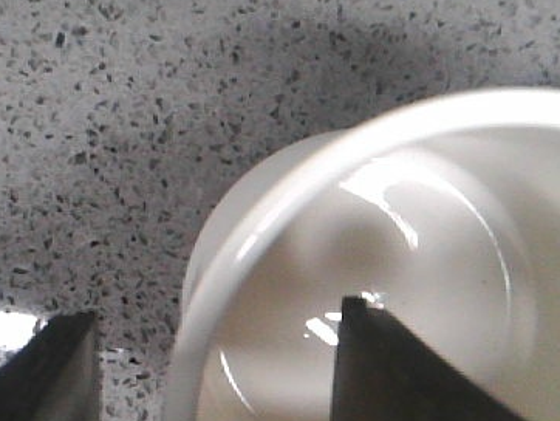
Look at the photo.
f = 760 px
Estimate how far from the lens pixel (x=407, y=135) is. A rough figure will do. 10 cm
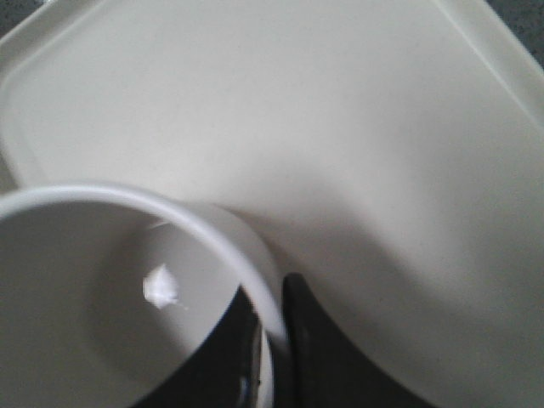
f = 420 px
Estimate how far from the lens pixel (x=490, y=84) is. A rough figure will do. 17 cm
